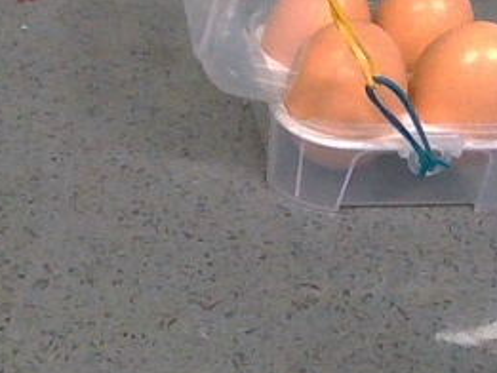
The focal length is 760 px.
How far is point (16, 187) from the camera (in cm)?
27.4
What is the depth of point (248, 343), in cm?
21.9
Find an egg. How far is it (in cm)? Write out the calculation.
Pixel: (471, 80)
Endpoints: (470, 21), (470, 124)
Span in pixels = 124 - 21 = 103 px
True span ≈ 3.7 cm
Depth = focal length · true span / span in pixels = 760 · 3.7 / 103 = 27.3 cm
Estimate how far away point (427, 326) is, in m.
0.23
